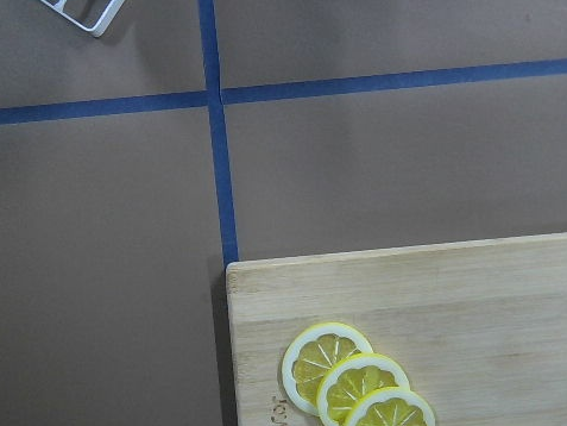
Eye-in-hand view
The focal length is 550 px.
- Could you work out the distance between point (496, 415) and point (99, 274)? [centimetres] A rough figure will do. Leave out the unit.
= 27
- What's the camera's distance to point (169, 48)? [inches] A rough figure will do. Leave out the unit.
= 14
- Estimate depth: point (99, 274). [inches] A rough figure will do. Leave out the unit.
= 14
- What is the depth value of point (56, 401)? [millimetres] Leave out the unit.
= 351
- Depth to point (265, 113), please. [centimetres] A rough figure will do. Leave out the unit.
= 35
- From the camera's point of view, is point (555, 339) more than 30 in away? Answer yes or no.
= No
